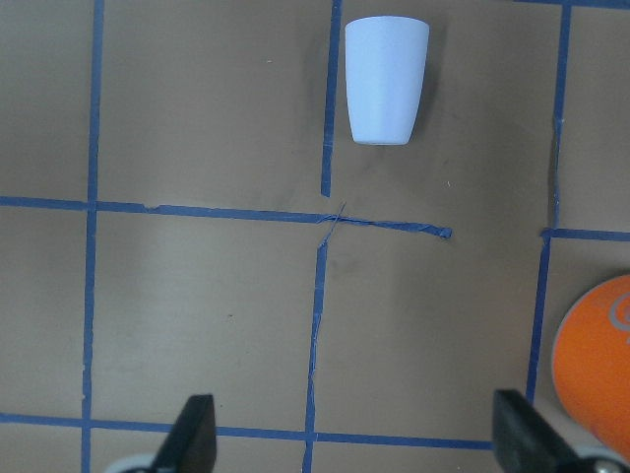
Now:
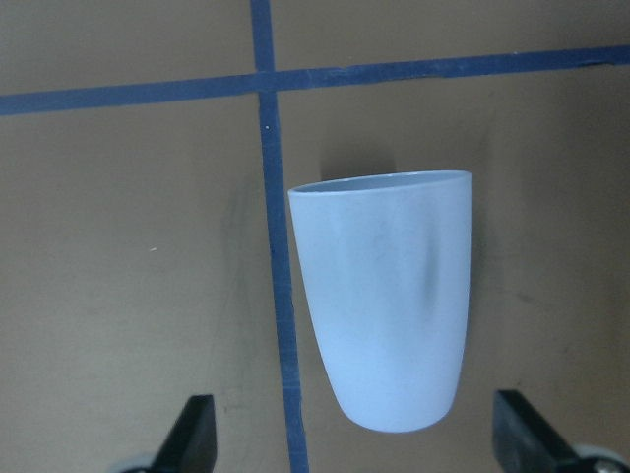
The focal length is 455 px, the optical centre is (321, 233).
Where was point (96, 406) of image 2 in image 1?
[226, 140]
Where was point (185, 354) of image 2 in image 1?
[276, 119]
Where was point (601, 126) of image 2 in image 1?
[505, 32]
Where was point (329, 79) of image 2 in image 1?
out of view
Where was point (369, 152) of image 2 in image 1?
hidden
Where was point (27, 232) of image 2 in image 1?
[206, 43]
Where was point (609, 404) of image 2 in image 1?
[493, 181]
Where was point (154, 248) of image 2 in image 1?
[269, 61]
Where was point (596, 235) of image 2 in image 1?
[495, 88]
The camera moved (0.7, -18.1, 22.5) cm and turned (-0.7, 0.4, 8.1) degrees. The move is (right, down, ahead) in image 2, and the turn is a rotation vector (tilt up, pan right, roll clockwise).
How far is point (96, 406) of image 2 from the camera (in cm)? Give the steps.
Same point in image 1: (226, 140)
Lens distortion: small
Without the rotation = (226, 140) rotated by (0.7, -0.4, -8.1) degrees = (210, 149)
Disparity in y = 149 - 406 = -257 px
Pixels from centre = 149 - 233 = -84 px
Depth = (focal length * move down - pixels from centre * move ahead) / disparity = (455 * (-18.1) - (-84) * 22.5) / (-257) = (-8235.5 - (-1890)) / (-257) = -6345.5 / (-257) = 24.7 cm
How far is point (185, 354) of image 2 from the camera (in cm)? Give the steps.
Same point in image 1: (276, 119)
Lens distortion: small
Without the rotation = (276, 119) rotated by (0.7, -0.4, -8.1) degrees = (257, 121)
Disparity in y = 121 - 354 = -233 px
Pixels from centre = 121 - 233 = -112 px
Depth = (focal length * move down - pixels from centre * move ahead) / disparity = (455 * (-18.1) - (-112) * 22.5) / (-233) = (-8235.5 - (-2520)) / (-233) = -5715.5 / (-233) = 24.5 cm
